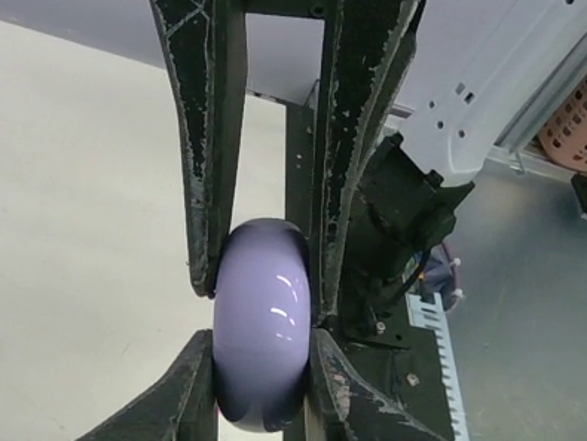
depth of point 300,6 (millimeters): 154
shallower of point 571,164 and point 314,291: point 314,291
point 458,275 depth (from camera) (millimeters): 623
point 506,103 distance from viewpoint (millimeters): 430
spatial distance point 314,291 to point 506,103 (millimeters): 353
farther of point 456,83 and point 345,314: point 345,314
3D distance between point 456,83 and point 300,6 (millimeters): 316
